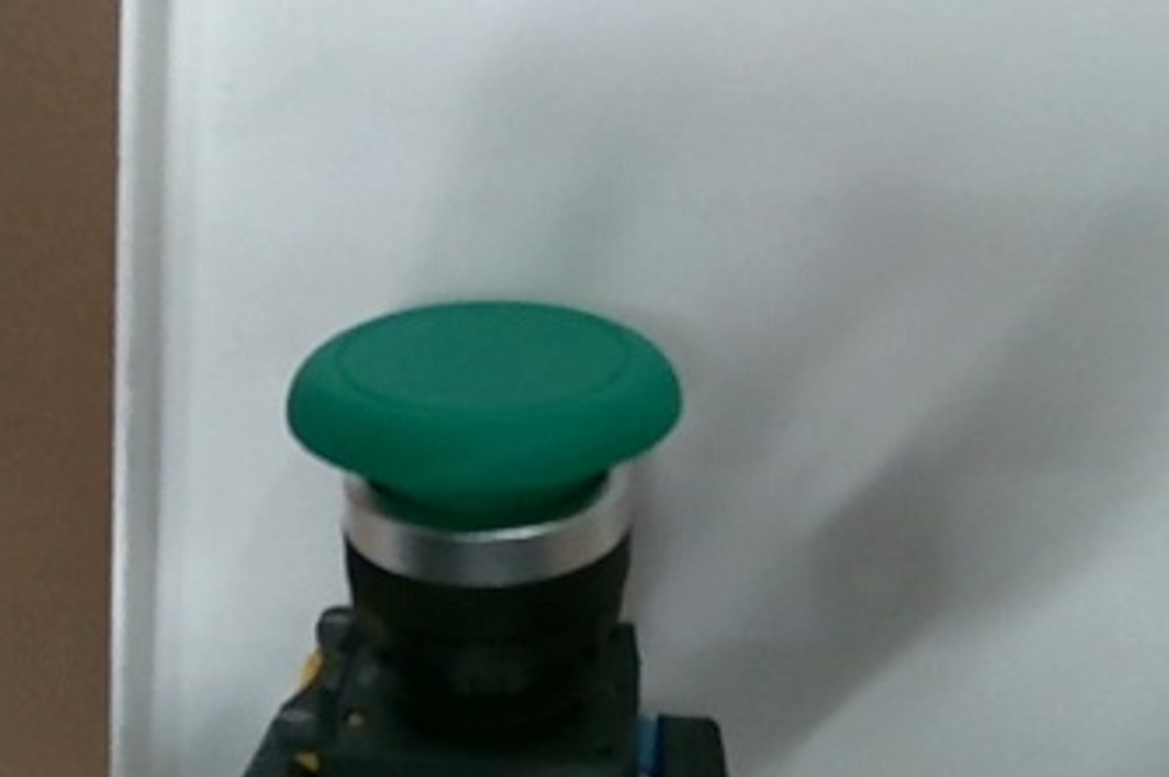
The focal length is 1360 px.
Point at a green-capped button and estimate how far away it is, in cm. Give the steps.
Position in the image: (484, 414)
Edge pixels: (288, 414), (677, 414)
Span in pixels = 677 - 288 = 389 px
Actual span ~ 4.2 cm
Distance from the camera = focal length * actual span / span in pixels = 1360 * 4.2 / 389 = 14.7 cm
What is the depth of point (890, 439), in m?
0.234
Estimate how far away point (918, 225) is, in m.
0.225
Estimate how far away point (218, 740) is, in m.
0.256
